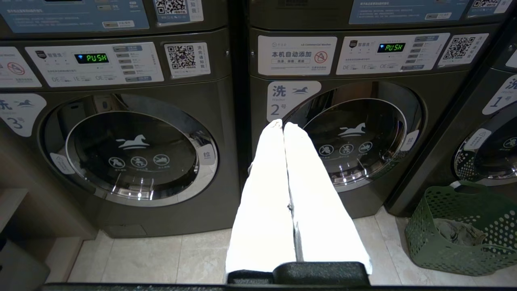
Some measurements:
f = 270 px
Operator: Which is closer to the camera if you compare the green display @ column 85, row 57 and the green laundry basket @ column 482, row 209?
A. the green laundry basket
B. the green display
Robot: B
